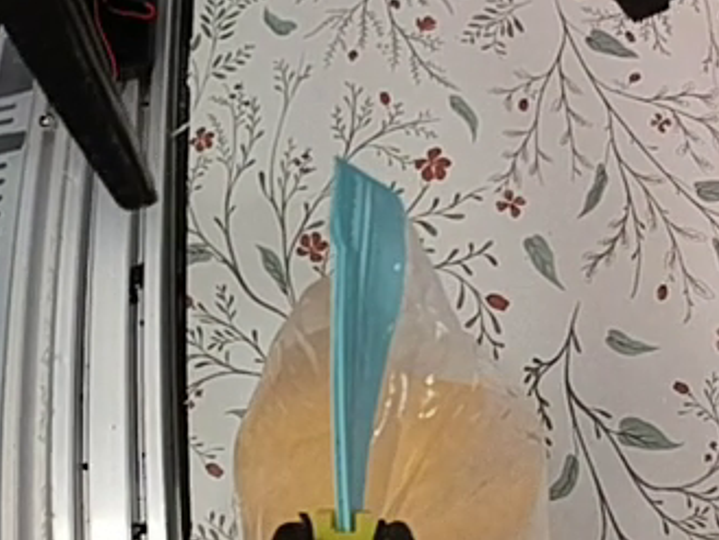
> Can you measure the spot at pixel column 387, row 95 to the spot at pixel column 621, row 208? Use inches. Roughly is fine. Answer in JSON.
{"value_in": 6}
> I want to know how far the spot at pixel column 621, row 208 is from the camera. Use inches. Roughly is fine. Answer in JSON.
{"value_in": 15}
> Quick one: depth of the spot at pixel column 387, row 95? Use inches. Roughly is fine. Answer in JSON.
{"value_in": 16}
> distance from camera to the spot at pixel column 136, row 230? Use inches. Roughly is fine. Answer in JSON.
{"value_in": 15}
> Report the depth value at the spot at pixel column 606, row 259. Use inches. Roughly is fine. Answer in JSON.
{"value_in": 14}
> So is the spot at pixel column 68, row 318 further from the camera than 20 in, would you say? Answer in JSON.
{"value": false}
